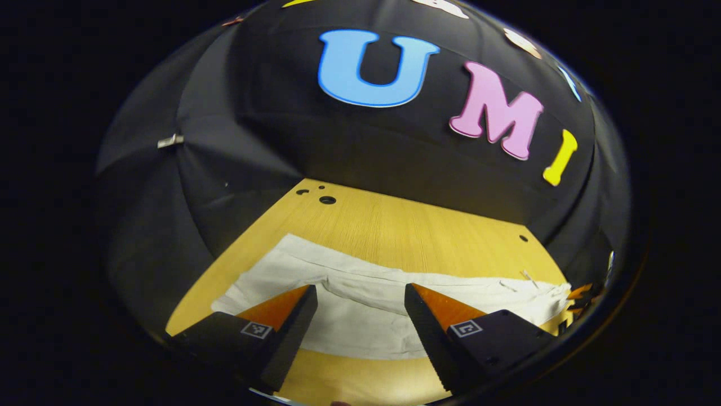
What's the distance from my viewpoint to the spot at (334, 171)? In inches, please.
24.8
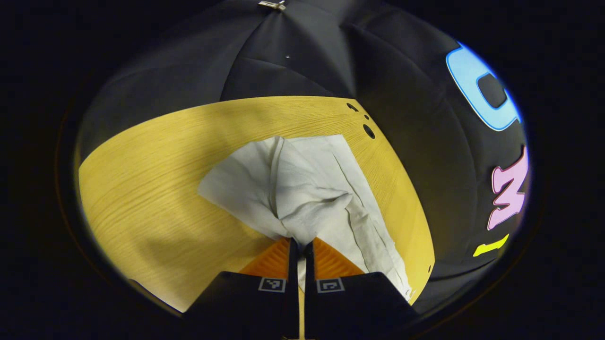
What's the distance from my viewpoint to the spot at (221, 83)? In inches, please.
15.5
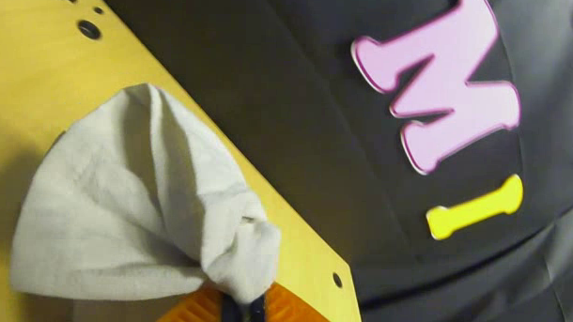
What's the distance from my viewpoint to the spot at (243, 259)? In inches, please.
4.4
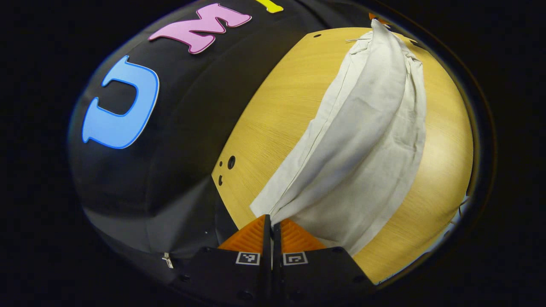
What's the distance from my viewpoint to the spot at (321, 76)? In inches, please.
12.9
